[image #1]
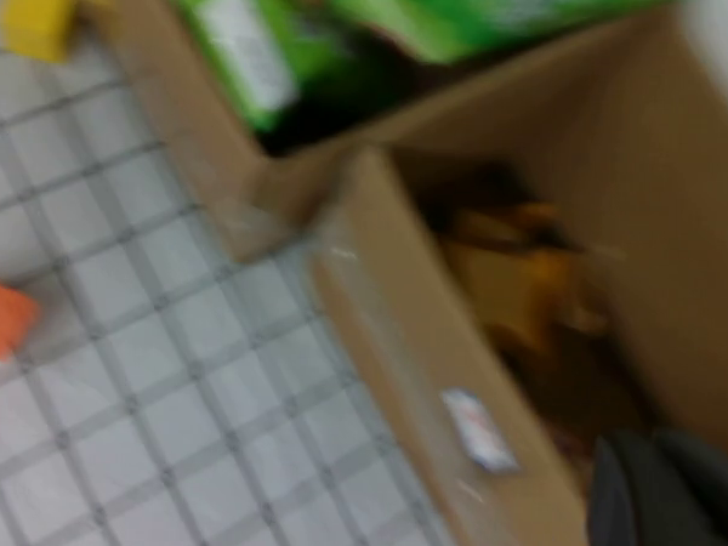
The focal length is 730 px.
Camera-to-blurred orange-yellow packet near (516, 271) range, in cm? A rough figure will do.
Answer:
44 cm.
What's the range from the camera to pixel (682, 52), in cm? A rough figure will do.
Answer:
37 cm.
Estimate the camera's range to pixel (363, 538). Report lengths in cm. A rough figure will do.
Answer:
44 cm.
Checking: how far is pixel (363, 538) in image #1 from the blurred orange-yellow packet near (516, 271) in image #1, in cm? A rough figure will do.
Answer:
18 cm.
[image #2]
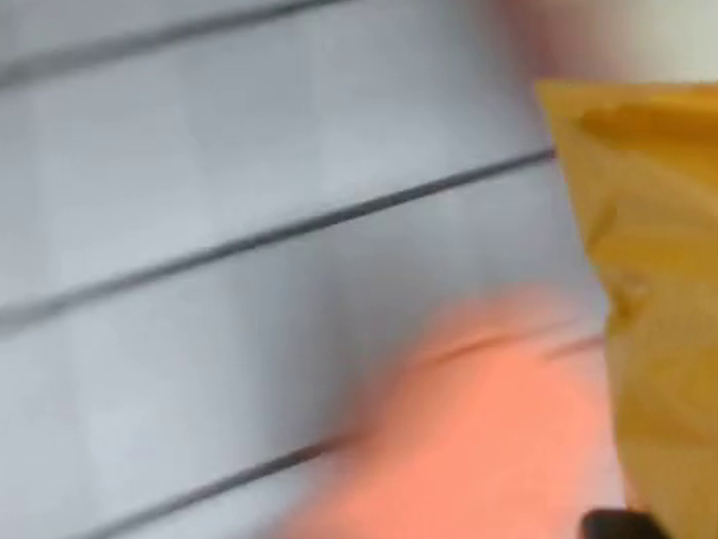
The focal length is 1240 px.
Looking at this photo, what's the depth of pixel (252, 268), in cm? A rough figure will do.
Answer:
23 cm.
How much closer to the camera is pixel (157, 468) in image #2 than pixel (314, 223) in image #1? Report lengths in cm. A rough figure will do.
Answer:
21 cm.
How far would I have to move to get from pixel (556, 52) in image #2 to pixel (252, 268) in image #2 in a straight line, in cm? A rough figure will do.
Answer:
8 cm.
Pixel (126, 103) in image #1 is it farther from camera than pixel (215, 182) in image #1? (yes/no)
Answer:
Yes.
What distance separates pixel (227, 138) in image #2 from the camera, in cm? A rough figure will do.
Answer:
24 cm.
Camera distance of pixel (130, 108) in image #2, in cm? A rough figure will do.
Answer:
23 cm.
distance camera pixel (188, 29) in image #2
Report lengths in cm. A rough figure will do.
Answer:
24 cm.
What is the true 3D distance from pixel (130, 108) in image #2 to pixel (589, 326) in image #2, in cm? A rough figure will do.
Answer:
10 cm.
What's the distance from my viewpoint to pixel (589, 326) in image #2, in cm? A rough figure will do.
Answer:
25 cm.
